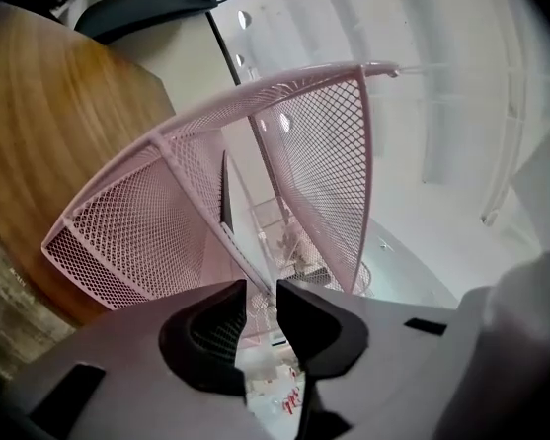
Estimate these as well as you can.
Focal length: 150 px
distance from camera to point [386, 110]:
1.99 m
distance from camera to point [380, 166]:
2.61 m
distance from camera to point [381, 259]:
2.94 m
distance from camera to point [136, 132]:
0.20 m
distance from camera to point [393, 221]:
1.63 m
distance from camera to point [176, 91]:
0.37 m
